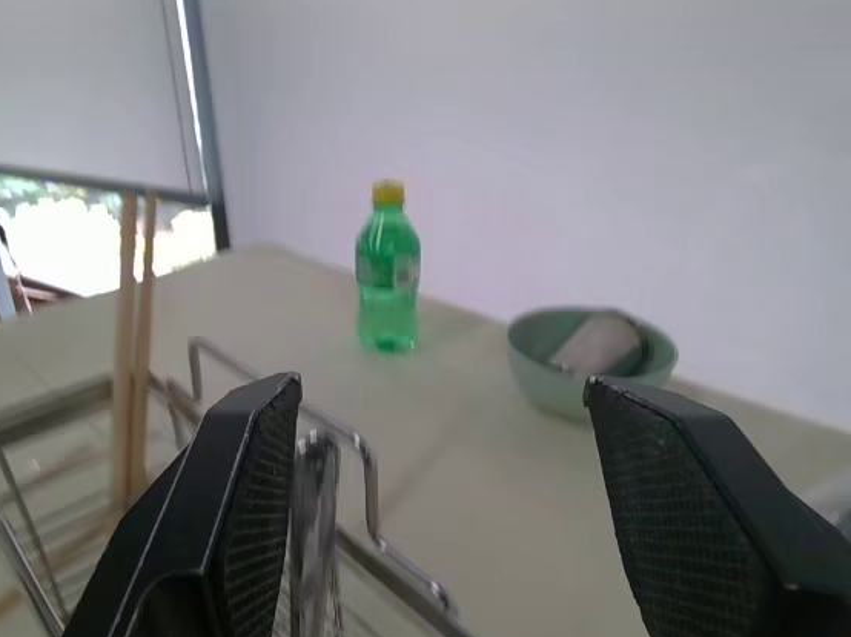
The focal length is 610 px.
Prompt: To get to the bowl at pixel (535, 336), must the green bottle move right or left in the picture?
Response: Right

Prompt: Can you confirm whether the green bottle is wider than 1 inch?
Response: Yep

